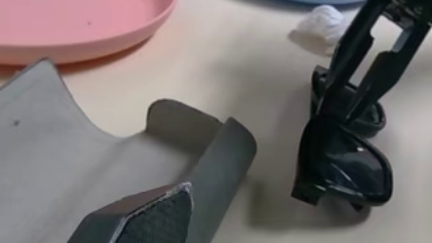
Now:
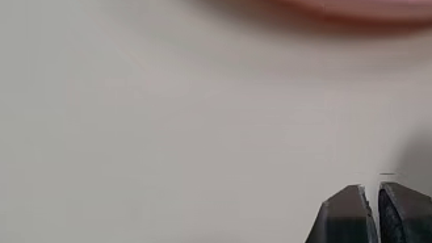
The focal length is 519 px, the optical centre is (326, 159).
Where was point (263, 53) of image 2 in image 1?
out of view
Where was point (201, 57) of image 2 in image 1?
out of view
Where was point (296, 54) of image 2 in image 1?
out of view
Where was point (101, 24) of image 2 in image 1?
out of view
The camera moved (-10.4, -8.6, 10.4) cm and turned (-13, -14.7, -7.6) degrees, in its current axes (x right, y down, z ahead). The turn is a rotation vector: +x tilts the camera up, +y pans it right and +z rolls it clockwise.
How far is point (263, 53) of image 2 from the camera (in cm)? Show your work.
Match in image 1: out of view, so can't triangulate
Estimated depth ≈ 19.5 cm
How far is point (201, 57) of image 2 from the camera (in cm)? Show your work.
Match in image 1: out of view, so can't triangulate
Estimated depth ≈ 19.0 cm
